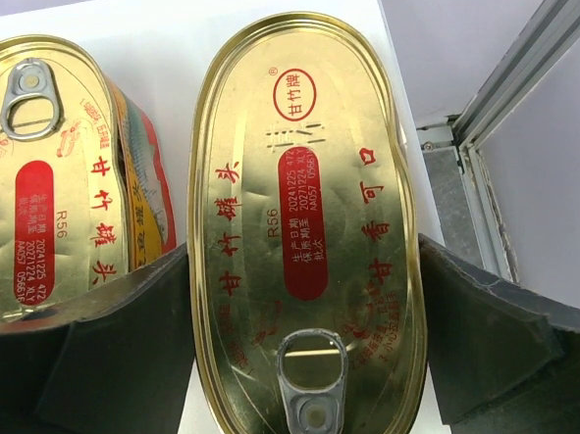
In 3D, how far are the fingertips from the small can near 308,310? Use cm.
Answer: 3.8
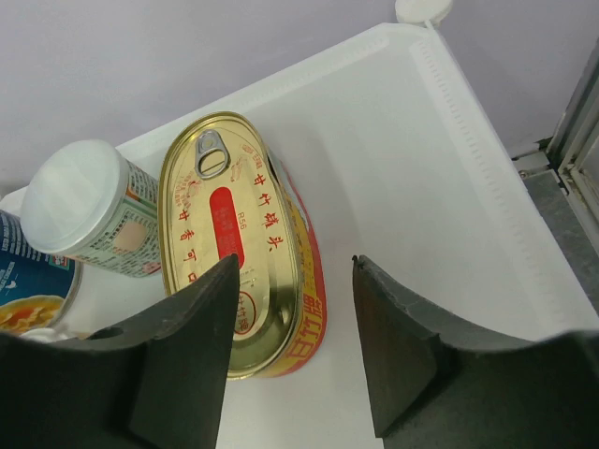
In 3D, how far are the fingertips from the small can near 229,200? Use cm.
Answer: 6.2
